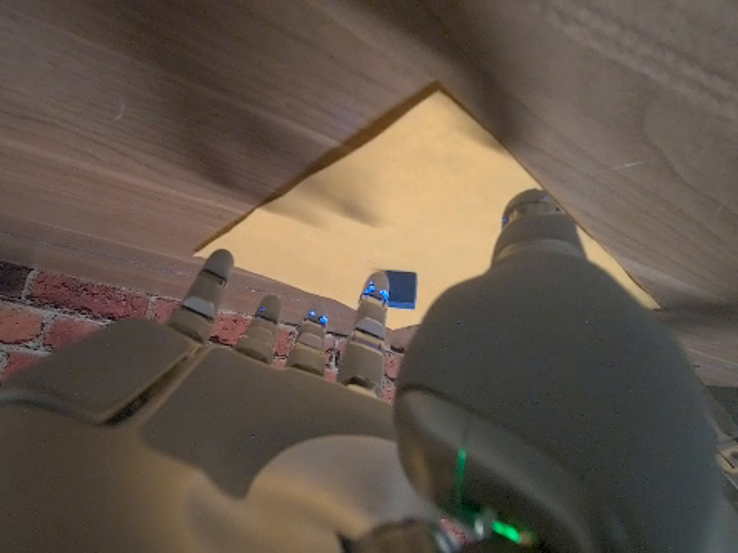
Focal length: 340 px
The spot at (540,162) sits 15.1 cm from the camera.
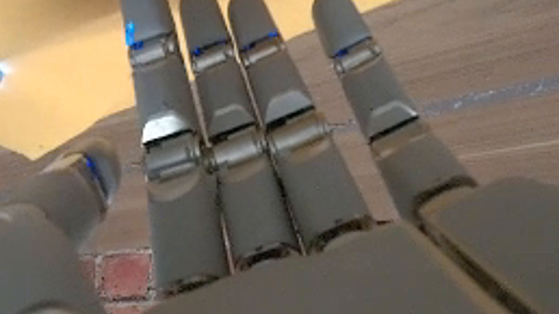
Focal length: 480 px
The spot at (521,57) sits 30.3 cm from the camera.
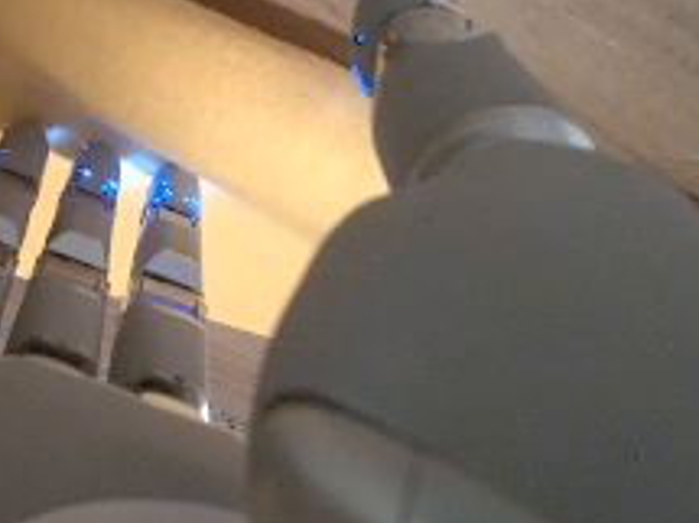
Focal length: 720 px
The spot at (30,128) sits 14.9 cm from the camera.
